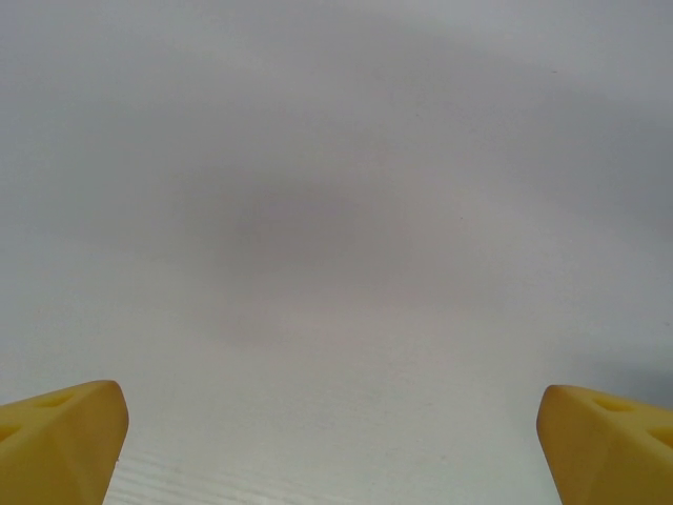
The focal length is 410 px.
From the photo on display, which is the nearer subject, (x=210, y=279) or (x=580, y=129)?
(x=210, y=279)

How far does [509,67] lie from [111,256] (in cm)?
25.4

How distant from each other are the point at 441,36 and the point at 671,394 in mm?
256

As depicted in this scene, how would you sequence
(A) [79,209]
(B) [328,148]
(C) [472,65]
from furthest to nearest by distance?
1. (C) [472,65]
2. (B) [328,148]
3. (A) [79,209]

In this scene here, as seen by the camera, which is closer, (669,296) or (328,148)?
(328,148)

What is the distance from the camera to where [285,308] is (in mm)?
208

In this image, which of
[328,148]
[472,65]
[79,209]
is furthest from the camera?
[472,65]

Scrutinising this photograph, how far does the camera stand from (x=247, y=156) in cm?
21.6

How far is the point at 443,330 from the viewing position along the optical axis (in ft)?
0.731

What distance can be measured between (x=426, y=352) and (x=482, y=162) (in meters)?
0.116

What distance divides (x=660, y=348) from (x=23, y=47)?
389 millimetres

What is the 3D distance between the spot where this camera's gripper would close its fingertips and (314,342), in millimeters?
117

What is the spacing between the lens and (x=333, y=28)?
23.7 cm

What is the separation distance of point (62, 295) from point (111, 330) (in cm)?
2.8

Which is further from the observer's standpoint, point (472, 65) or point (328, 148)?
point (472, 65)

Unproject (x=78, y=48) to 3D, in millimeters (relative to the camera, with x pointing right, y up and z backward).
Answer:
(-129, 103, -207)

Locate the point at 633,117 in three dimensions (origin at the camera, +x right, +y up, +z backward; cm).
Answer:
(20.0, 9.0, -27.1)

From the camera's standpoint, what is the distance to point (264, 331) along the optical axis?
0.205m

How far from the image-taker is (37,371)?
18.3cm

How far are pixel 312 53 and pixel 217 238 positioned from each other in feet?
0.387

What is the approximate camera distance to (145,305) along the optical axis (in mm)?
196

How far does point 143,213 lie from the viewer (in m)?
0.202

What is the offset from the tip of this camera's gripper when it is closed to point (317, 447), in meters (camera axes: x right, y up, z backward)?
(-0.010, -0.061, -0.108)

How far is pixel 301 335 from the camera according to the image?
0.682 feet

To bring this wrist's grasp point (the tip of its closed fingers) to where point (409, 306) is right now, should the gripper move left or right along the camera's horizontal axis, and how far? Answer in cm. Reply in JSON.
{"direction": "right", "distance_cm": 3.9}

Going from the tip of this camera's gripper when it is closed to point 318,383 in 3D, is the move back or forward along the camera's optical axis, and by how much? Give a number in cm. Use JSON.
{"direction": "forward", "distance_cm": 11.3}

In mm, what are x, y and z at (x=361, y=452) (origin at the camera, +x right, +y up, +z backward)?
(14, -100, -205)
